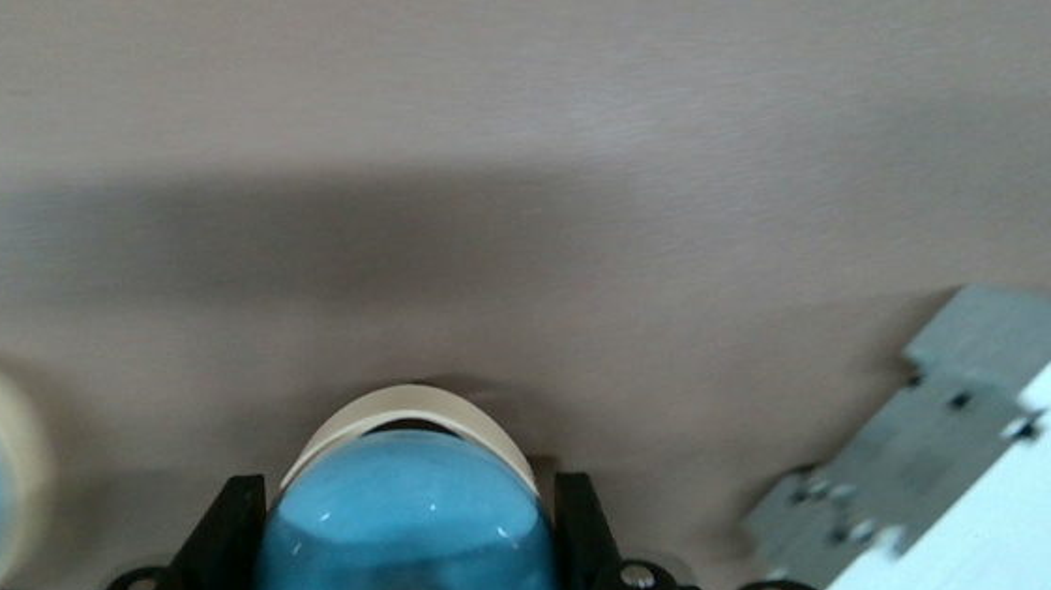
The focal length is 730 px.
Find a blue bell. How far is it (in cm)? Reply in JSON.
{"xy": [409, 557], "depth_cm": 11.8}
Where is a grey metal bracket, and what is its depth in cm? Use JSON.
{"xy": [920, 454], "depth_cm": 13.6}
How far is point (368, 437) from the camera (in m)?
0.136
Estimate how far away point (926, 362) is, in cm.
14.7
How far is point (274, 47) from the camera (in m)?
0.155
